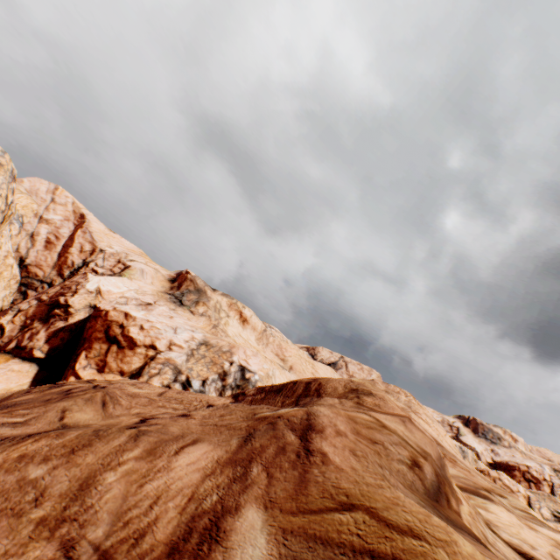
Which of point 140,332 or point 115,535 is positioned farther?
point 140,332

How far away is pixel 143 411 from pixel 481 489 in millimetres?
10050

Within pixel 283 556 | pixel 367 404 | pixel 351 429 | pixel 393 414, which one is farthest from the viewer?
pixel 367 404

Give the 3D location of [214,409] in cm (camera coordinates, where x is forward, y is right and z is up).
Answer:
(843, -196, -389)

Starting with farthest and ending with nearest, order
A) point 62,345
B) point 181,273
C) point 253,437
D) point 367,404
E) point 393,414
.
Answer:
point 181,273, point 62,345, point 367,404, point 393,414, point 253,437

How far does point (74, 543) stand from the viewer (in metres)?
3.88

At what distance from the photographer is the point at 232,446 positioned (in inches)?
243

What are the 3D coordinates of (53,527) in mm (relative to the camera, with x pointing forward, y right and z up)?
(3949, -3190, -3486)

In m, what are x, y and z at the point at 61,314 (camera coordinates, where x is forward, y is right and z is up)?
(25.67, -20.02, -3.17)

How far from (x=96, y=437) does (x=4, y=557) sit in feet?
5.79

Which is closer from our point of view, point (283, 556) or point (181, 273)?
point (283, 556)

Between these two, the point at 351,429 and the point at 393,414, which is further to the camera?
the point at 393,414

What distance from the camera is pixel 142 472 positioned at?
4828mm

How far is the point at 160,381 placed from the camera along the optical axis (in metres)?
22.5

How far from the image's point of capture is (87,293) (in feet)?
91.0

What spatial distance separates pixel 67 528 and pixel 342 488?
4.14 metres

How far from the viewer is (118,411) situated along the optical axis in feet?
25.9

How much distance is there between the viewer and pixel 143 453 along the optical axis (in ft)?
17.0

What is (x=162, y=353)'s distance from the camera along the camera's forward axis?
78.5 ft

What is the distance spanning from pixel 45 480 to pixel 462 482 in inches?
406

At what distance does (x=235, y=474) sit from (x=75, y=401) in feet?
16.4

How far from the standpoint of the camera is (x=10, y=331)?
992 inches

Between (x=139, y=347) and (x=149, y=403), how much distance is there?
55.1ft
